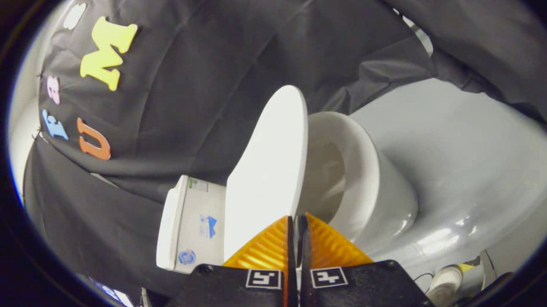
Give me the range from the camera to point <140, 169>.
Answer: About 107.1 centimeters.
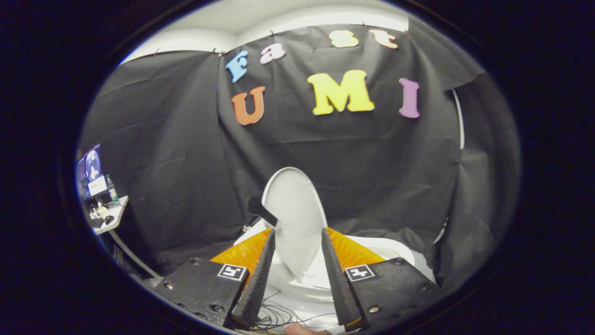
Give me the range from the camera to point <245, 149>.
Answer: About 116.0 centimeters.
